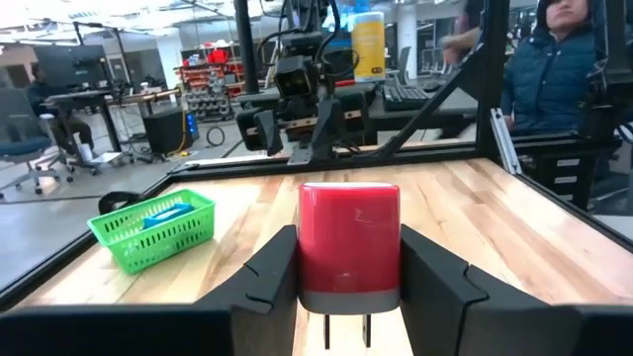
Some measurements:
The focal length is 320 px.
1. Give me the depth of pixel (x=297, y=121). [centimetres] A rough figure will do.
46 cm
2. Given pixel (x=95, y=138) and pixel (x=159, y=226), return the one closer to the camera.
Pixel (x=159, y=226)
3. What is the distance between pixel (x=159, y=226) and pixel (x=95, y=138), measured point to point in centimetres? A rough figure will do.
505 cm
